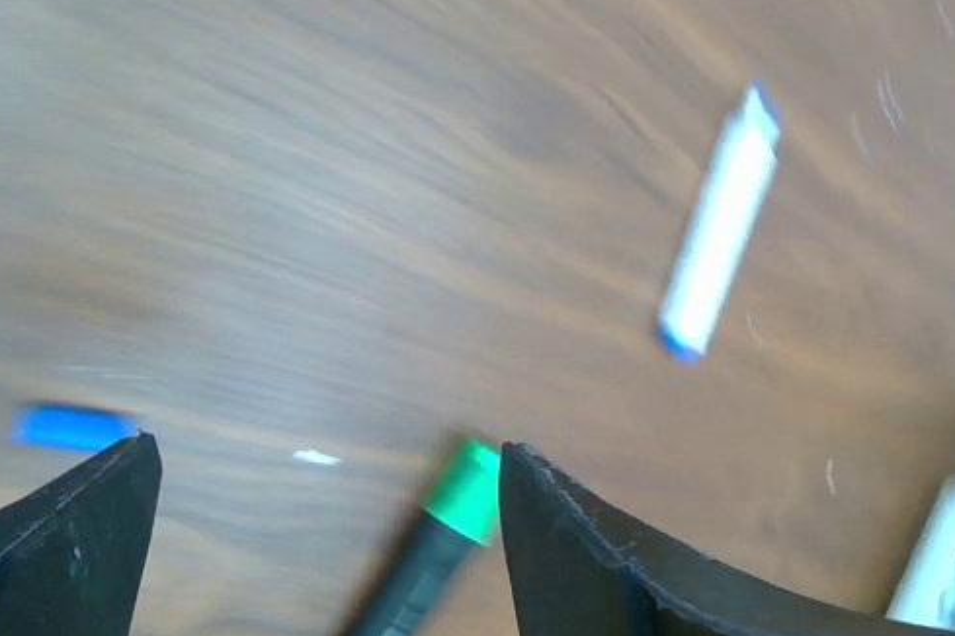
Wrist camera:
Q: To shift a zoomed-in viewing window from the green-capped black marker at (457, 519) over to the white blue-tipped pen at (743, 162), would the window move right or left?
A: right
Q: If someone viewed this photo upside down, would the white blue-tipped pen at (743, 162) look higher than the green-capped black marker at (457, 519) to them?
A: no
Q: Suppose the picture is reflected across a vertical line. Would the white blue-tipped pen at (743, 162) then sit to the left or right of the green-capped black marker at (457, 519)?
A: left
